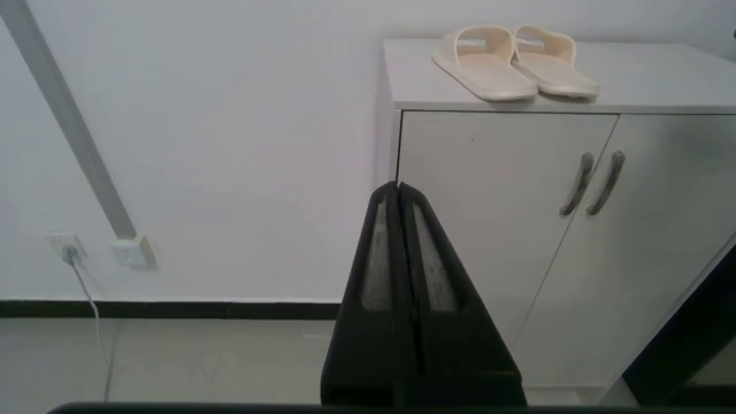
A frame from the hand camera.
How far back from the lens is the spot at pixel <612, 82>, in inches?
16.6 in from the camera.
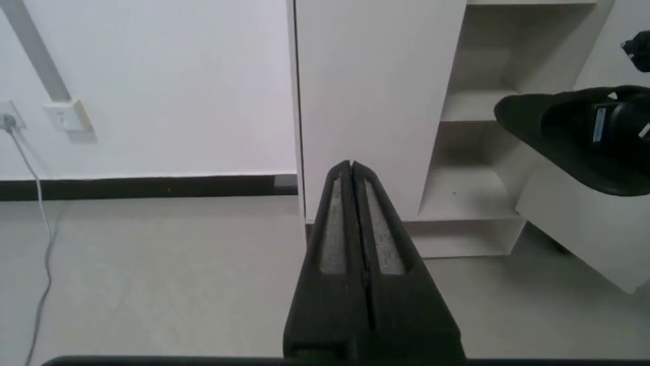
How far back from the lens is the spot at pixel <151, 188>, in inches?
32.1 in from the camera.
